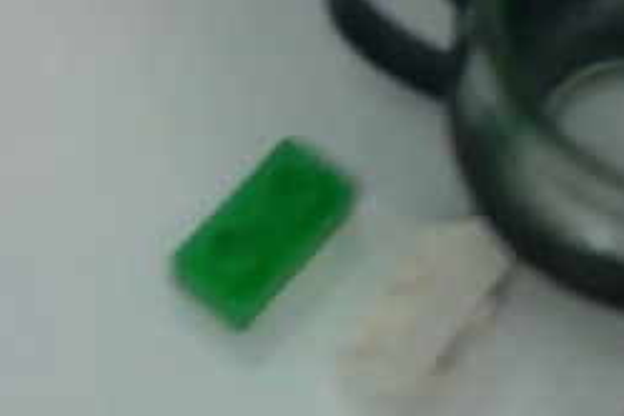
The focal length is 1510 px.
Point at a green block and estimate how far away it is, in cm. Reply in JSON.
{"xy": [286, 209], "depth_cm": 26.2}
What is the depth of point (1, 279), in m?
0.262
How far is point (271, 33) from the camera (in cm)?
28.2
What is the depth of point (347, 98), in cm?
27.8
